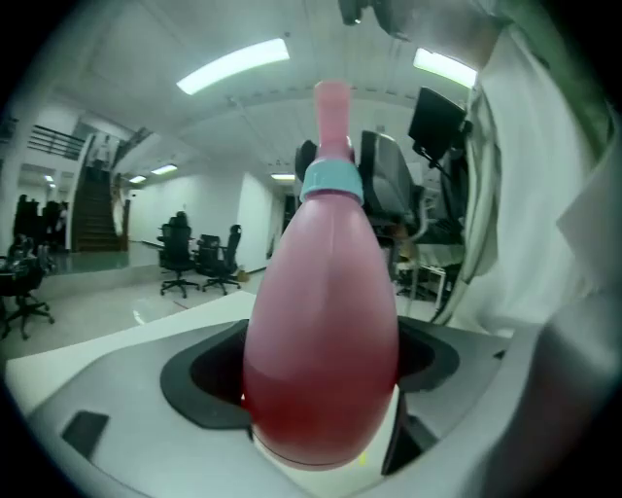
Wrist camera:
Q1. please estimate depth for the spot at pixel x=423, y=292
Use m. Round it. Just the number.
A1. 2.6

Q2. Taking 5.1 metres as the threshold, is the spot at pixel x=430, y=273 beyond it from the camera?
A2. no

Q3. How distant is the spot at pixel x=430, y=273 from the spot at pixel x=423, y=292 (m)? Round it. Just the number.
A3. 0.4

